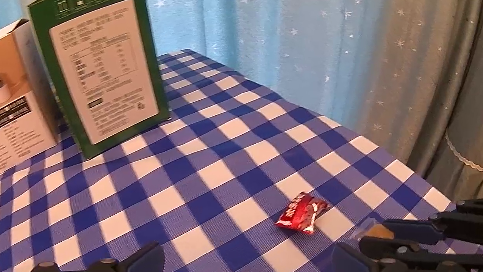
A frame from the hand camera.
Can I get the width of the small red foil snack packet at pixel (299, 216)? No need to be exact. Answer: about 3 cm
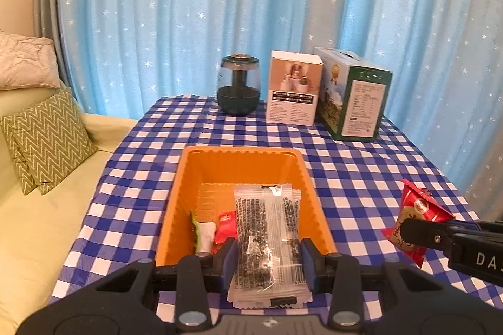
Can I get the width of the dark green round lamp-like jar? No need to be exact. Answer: about 12 cm
